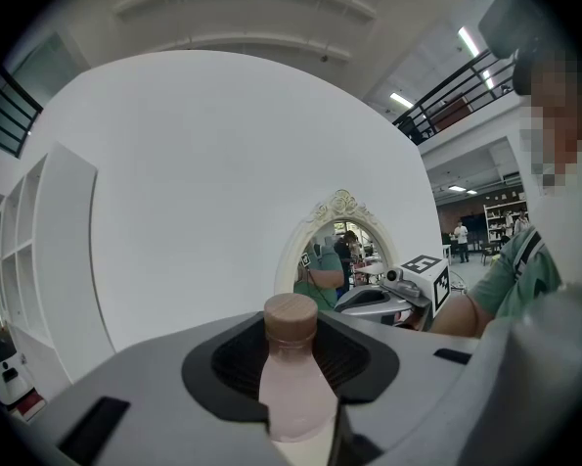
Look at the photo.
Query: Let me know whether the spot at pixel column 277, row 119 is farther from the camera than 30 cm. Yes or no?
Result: Yes
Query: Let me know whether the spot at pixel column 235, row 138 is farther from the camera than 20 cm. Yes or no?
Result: Yes
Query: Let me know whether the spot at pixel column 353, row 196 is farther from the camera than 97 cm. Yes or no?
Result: No
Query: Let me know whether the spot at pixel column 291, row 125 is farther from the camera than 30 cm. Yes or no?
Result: Yes
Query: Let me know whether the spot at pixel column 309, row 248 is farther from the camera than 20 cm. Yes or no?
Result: Yes
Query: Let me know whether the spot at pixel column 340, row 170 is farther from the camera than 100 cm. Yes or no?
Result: No
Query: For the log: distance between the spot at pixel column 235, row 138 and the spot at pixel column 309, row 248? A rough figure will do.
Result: 47 cm
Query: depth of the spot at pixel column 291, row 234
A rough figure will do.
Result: 46 cm
